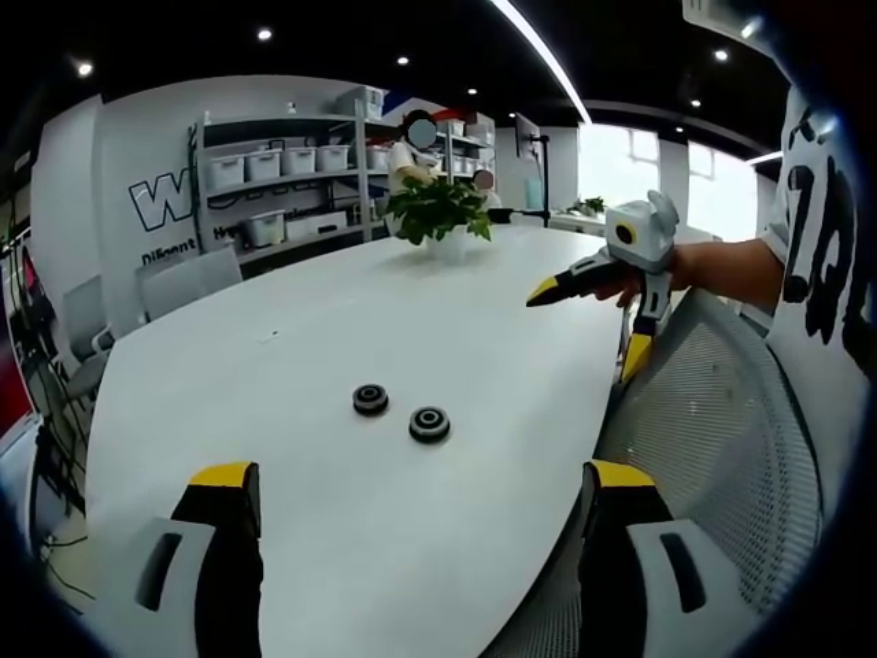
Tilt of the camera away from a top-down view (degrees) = 62°
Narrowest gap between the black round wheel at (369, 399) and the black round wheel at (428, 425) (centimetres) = 4 cm
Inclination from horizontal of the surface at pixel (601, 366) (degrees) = 0°
